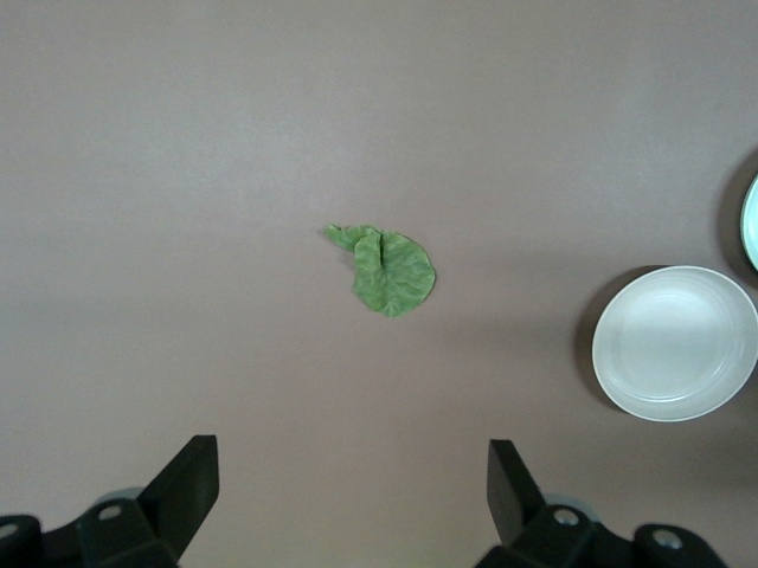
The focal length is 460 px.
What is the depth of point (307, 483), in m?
0.640
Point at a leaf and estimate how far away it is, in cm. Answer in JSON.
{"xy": [387, 268], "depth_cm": 57.3}
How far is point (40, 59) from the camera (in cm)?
55.7
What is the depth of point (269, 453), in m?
0.635
